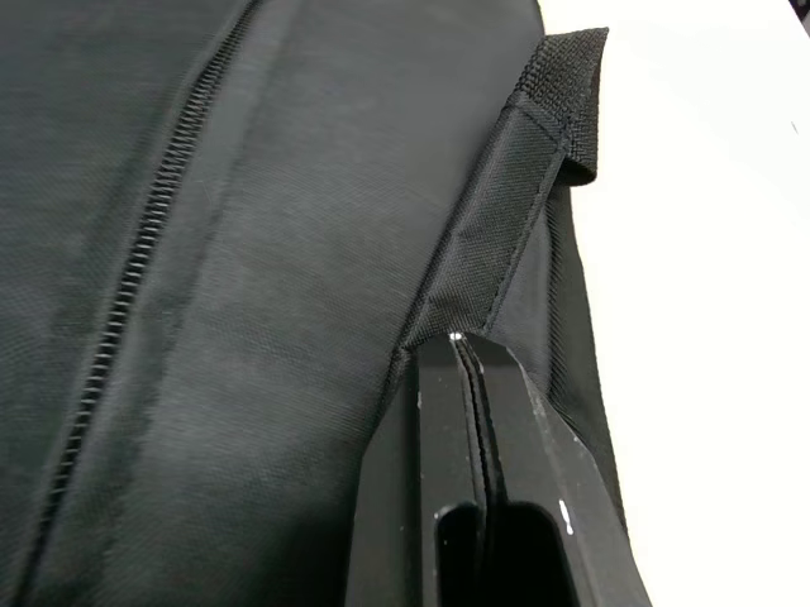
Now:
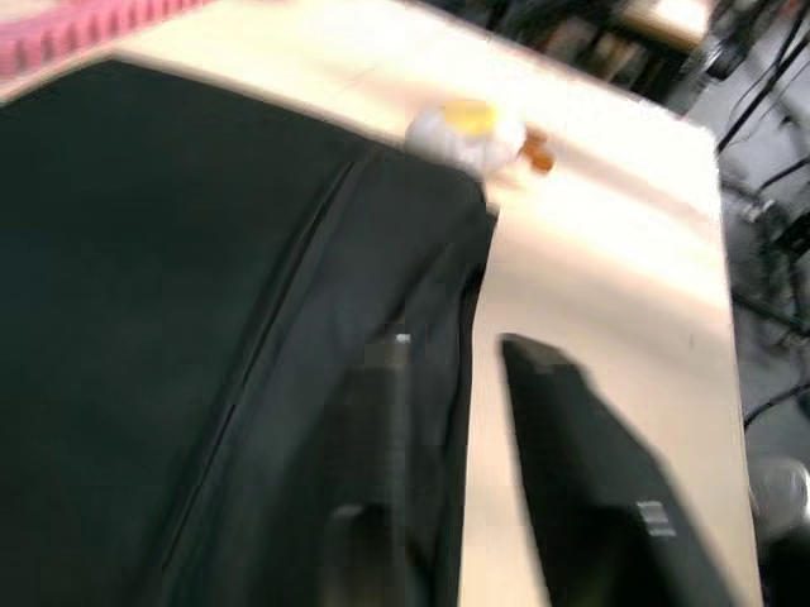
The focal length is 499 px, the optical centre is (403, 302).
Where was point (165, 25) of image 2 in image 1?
out of view
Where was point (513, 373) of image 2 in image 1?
on the gripper
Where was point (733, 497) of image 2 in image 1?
out of view
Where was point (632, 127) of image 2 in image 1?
out of view
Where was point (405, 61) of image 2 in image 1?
out of view
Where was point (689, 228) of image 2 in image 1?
out of view
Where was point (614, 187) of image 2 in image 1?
out of view
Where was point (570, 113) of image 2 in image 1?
out of view
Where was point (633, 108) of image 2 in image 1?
out of view
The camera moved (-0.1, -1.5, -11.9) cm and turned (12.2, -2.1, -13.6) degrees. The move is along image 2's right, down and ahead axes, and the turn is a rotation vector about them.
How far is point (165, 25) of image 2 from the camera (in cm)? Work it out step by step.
Same point in image 1: out of view, so can't triangulate
Estimated depth ≈ 45.7 cm
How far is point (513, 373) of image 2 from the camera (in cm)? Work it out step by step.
Same point in image 1: it moves with the camera, so can't triangulate
Estimated depth ≈ 8.5 cm
